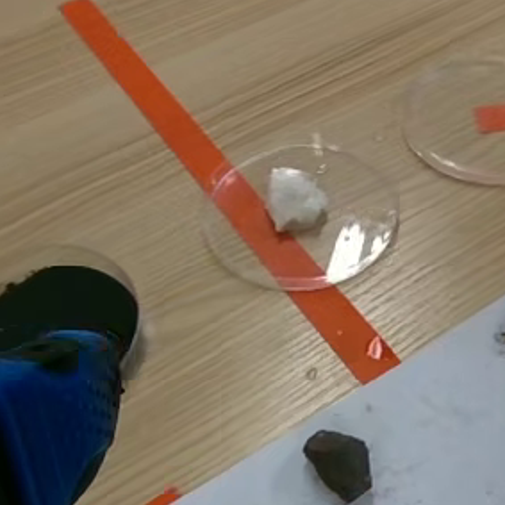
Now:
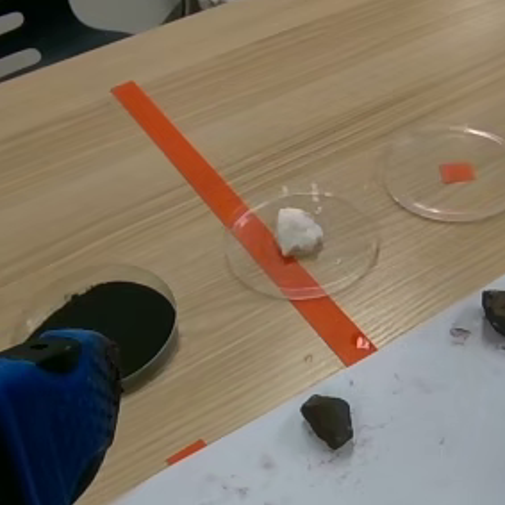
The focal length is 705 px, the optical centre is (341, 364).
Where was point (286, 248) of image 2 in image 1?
[280, 222]
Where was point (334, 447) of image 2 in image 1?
[348, 499]
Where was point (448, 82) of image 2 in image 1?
[480, 0]
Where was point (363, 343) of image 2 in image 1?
[382, 352]
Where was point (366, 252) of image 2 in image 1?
[383, 226]
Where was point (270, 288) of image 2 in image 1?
[261, 275]
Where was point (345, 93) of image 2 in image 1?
[351, 13]
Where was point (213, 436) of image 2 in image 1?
[189, 483]
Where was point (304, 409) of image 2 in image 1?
[308, 450]
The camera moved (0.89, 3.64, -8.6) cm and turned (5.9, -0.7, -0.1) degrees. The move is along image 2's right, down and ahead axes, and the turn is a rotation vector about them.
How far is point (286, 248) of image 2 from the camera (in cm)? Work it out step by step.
Same point in image 1: (280, 222)
Lens distortion: small
With the camera's turn undone = (280, 222) rotated by (-5.9, 0.7, 0.1) degrees = (290, 296)
Parallax in y = 296 − 248 = 48 px
Pixels from centre = 296 − 364 = -68 px
Depth = (focal length × move down − pixels from centre × move ahead) ÷ parallax = (705 × 3.64 − (-68) × (-8.6)) ÷ 48 = (2566.2 − 584.8) ÷ 48 = 1981.4 ÷ 48 = 41.3 cm
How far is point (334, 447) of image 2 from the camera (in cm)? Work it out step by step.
Same point in image 1: (348, 499)
Lens distortion: small
With the camera's turn undone = (348, 499) rotated by (-5.9, 0.7, 0.1) degrees = (357, 576)
Parallax in y = 576 − 447 = 129 px
Pixels from centre = 576 − 364 = 212 px
Depth = (focal length × move down − pixels from centre × move ahead) ÷ parallax = (705 × 3.64 − 212 × (-8.6)) ÷ 129 = (2566.2 − (-1823.2)) ÷ 129 = 4389.4 ÷ 129 = 34.0 cm
